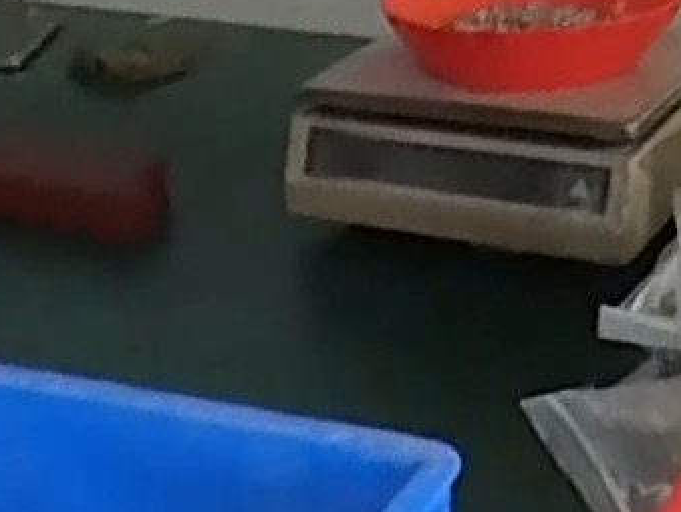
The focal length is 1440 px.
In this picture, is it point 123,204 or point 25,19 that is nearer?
point 123,204

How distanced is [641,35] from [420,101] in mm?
153

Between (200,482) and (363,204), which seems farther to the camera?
(363,204)

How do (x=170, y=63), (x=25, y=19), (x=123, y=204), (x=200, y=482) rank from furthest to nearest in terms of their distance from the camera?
(x=25, y=19)
(x=170, y=63)
(x=123, y=204)
(x=200, y=482)

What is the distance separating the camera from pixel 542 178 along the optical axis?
912 mm

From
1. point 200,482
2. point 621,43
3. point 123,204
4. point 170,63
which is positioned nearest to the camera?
point 200,482

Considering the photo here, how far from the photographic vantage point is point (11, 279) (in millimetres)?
1130

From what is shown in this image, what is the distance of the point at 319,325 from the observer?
3.307ft

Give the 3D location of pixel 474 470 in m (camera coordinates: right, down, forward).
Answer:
(0.098, 0.157, 1.049)

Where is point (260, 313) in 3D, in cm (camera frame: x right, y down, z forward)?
(-5.6, 4.1, 101.8)

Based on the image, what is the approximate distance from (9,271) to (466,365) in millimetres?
367

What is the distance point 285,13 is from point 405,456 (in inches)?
71.23

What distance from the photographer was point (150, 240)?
3.533 ft

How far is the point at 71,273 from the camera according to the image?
43.54 inches

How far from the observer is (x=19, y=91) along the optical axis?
54.29 inches

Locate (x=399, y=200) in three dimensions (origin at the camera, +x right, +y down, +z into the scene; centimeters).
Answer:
(3.9, -3.6, 95.9)

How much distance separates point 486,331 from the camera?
40.90 inches

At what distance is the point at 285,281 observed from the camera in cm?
101.2

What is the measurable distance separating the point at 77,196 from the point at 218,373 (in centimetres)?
17.8

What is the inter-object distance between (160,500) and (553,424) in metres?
0.180

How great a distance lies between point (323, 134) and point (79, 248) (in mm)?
240

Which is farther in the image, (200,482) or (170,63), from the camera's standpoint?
(170,63)

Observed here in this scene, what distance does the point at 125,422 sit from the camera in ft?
2.028
